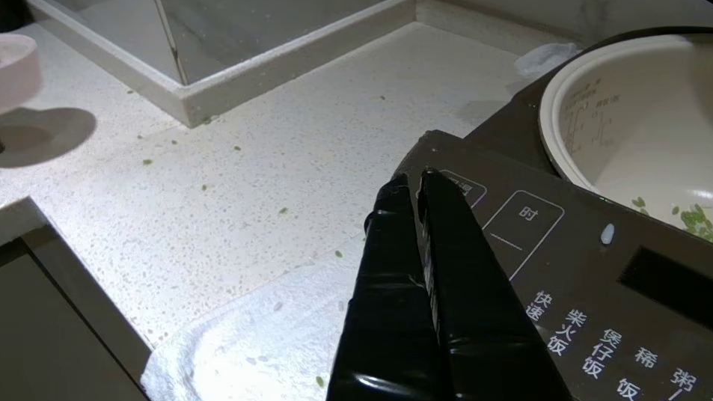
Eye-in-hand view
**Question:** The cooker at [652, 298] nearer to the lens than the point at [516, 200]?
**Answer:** Yes

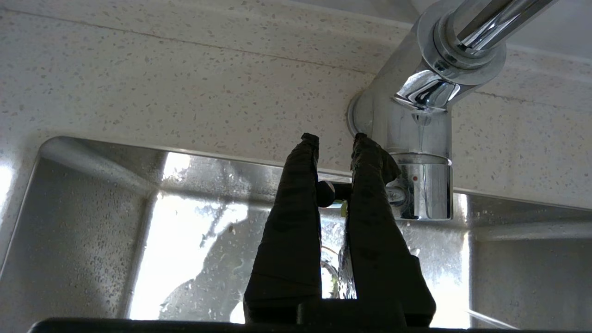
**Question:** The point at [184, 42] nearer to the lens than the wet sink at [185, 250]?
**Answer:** Yes

